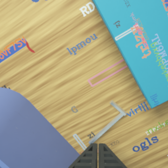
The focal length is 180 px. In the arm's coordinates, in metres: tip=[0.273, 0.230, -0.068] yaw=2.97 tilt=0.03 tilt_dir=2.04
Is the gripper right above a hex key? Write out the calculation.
Hex key: pixel (111, 122)
Spot straight below the gripper: (97, 125)
Error right in the image ≈ 0.013 m
Error up in the image ≈ 0.005 m
Image right, in the arm's axes = (cos(yaw), sin(yaw)) = (cos(2.97), sin(2.97)) = (-0.985, 0.171)
Image up, in the arm's axes = (-sin(yaw), cos(yaw)) = (-0.171, -0.985)
Move = error right × image right + error up × image up = 0.013 × (-0.985, 0.171) + 0.005 × (-0.171, -0.985) = (-0.014, -0.003) m
Goal = tip + move = (0.273, 0.230) + (-0.014, -0.003) = (0.259, 0.227) m
Length of the move = √((-0.014)² + (-0.003)²) = 0.014 m
Lined up (within 0.02 m)? 0.014 < 0.02, so yes
